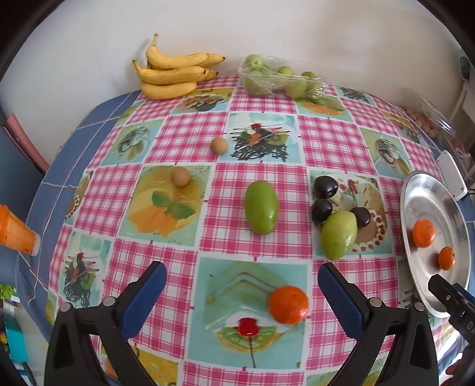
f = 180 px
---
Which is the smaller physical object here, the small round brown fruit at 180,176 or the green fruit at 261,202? The small round brown fruit.
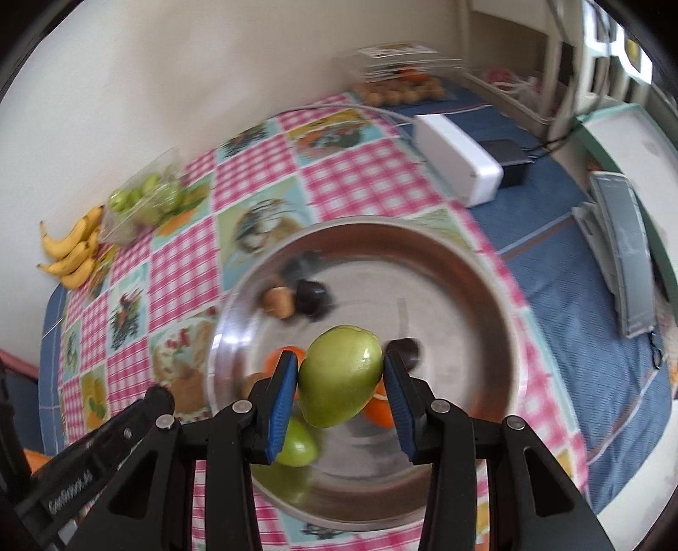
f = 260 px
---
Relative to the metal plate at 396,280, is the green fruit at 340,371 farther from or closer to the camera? Closer.
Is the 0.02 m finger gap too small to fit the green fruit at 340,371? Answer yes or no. Yes.
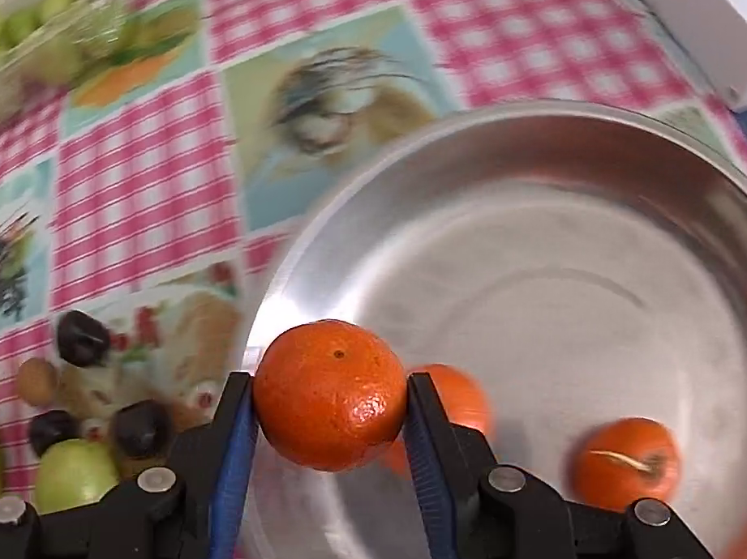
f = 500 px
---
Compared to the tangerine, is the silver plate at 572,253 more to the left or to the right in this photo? Right.
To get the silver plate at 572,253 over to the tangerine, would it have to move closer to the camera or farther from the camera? Closer.
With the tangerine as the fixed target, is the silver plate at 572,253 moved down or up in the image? Down.
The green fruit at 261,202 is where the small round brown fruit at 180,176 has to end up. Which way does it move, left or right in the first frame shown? Right.
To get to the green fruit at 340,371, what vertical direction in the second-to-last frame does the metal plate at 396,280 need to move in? Down.
